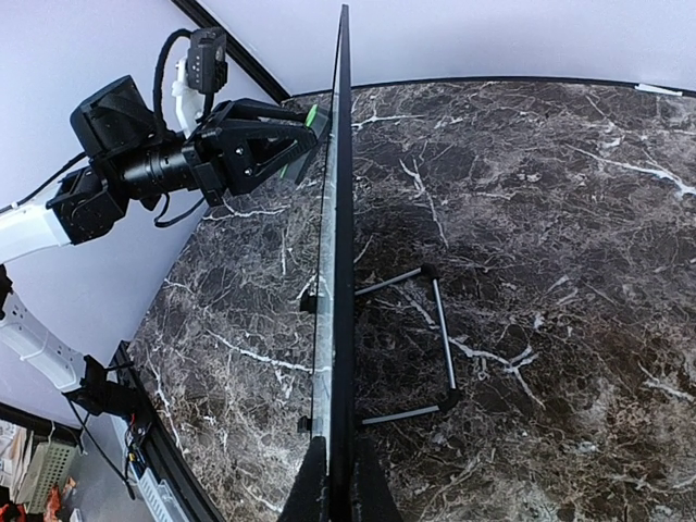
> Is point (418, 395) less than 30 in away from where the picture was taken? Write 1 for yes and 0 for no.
1
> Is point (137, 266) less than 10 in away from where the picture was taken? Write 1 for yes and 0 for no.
0
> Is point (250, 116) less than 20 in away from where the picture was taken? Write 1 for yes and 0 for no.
1
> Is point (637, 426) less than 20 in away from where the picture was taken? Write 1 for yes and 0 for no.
1
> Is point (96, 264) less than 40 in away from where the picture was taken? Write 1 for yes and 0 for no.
1
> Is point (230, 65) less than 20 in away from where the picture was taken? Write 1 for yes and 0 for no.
0
